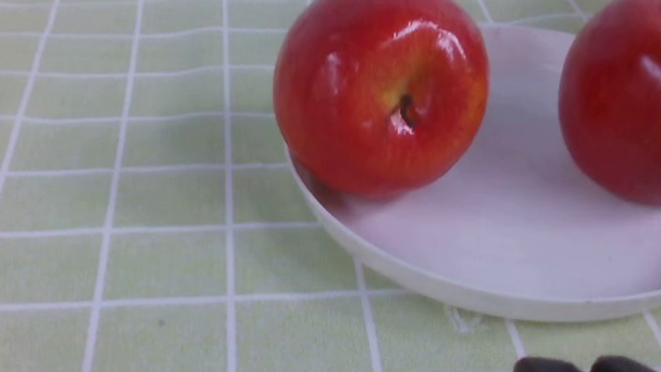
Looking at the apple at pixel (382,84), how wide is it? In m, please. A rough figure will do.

It's about 0.08 m across.

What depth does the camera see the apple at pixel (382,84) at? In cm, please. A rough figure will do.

About 28 cm from the camera.

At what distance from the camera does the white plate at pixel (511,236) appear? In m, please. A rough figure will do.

0.31 m.

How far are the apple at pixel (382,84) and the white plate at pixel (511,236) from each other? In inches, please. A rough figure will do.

About 3 in.

